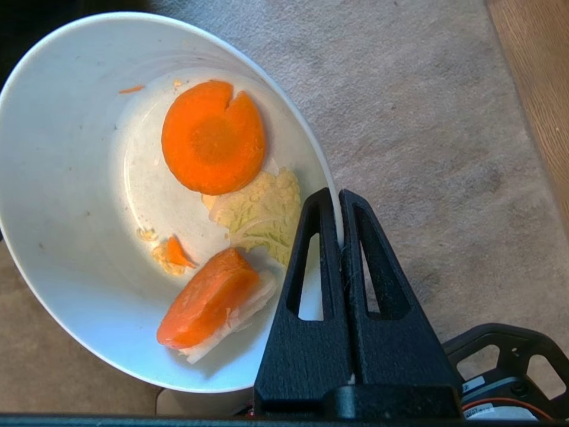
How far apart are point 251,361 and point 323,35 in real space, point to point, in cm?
72.3 centimetres
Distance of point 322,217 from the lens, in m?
0.111 metres
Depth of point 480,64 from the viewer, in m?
0.690 metres
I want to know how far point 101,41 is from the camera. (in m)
0.121 metres
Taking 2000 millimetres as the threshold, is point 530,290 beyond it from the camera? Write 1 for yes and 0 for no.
0
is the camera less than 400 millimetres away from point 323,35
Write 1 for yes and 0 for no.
0
